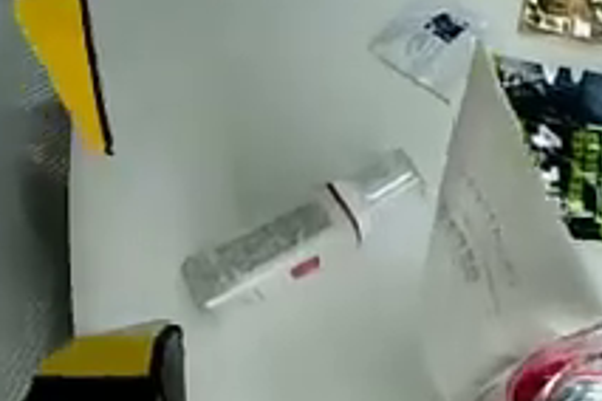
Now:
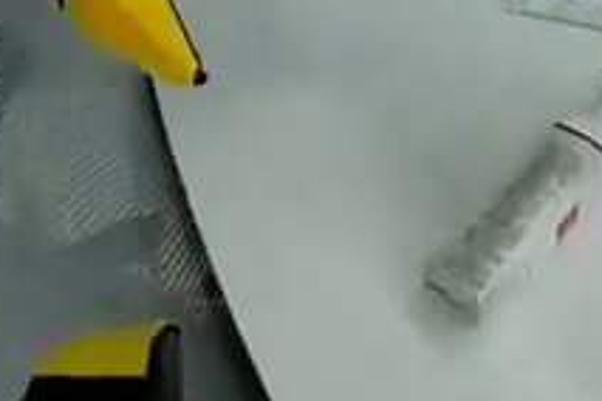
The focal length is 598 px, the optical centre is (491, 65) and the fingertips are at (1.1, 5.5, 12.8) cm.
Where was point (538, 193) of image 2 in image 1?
[284, 237]
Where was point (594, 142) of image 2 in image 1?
[349, 210]
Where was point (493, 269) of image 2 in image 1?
[227, 286]
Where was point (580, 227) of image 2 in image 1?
[317, 275]
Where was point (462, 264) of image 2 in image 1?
[207, 271]
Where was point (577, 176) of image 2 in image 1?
[321, 234]
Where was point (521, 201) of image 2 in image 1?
[268, 239]
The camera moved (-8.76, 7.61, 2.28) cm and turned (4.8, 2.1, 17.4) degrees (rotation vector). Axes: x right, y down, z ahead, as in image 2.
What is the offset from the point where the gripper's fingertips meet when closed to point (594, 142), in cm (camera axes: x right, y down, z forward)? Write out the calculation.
Match in image 1: (349, 210)
Lens distortion: small
Corrected for the turn = (349, 210) rotated by (-4.8, -2.1, -17.4) degrees = (381, 306)
Parallax in x = 381 - 594 = -213 px
Pixels from centre = 381 - 491 = -110 px
Depth = (focal length · move right - pixels from centre · move ahead) / parallax = (598 · (-8.76) - (-110) · 2.28) / (-213) = (-5238.48 - (-250.8)) / (-213) = -4987.68 / (-213) = 23.4 cm
Right of the camera = (x - centre x) · depth / focal length = (594 - 491) · 23.4 / 598 = 4.0 cm
Down from the camera = (y - centre y) · depth / focal length = (142 - 65) · 23.4 / 598 = 3.0 cm
From the fingertips = (right, down, depth) - fingertips = (4.0, 3.0, 23.4) - (1.1, 5.5, 12.8) = (2.9, -2.5, 10.6) cm
If I closed now, would that point be between the fingertips? no
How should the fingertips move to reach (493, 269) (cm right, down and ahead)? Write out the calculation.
Match in image 1: (227, 286)
Lens distortion: too large to triangulate
Depth by eye ≈ 19.2 cm
Right of the camera ≈ 0.1 cm
Down from the camera ≈ 6.8 cm
From the fingertips = (right, down, depth) - fingertips = (0.1, 6.8, 19.2) - (1.1, 5.5, 12.8) = (-1.0, 1.3, 6.4) cm
If I closed now, would that point be between the fingertips? no
